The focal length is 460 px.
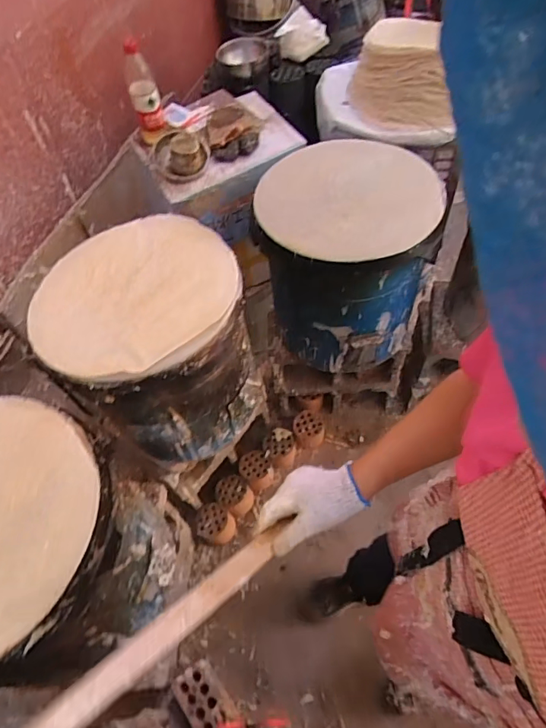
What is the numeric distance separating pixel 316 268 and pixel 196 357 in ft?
0.96

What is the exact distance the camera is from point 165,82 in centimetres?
177.1

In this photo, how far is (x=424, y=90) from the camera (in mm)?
997

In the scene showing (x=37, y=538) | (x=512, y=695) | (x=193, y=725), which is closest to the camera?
(x=512, y=695)

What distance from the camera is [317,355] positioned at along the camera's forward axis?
3.714ft

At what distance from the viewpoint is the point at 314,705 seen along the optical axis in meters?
1.14

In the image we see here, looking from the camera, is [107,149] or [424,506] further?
[107,149]

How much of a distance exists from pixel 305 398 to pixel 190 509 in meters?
0.47

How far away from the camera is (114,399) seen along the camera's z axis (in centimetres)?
83.5

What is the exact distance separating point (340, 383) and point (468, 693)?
0.88 m

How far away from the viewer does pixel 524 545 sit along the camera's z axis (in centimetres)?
30.7

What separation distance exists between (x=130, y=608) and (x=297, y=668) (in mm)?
612

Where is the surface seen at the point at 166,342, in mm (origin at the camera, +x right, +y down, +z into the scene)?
(-177, -35, 768)

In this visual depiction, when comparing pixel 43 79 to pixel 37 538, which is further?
pixel 43 79

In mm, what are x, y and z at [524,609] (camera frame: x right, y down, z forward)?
(169, 165, 312)

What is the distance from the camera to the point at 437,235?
86.7 cm

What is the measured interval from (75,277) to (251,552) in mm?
626

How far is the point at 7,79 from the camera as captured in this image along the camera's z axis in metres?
1.01

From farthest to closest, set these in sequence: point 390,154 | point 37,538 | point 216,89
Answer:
point 216,89 > point 390,154 > point 37,538

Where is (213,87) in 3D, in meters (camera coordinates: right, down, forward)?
(-0.154, -0.723, 1.212)

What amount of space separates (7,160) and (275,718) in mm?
1468

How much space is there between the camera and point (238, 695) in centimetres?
114.2

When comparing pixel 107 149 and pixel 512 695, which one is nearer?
pixel 512 695
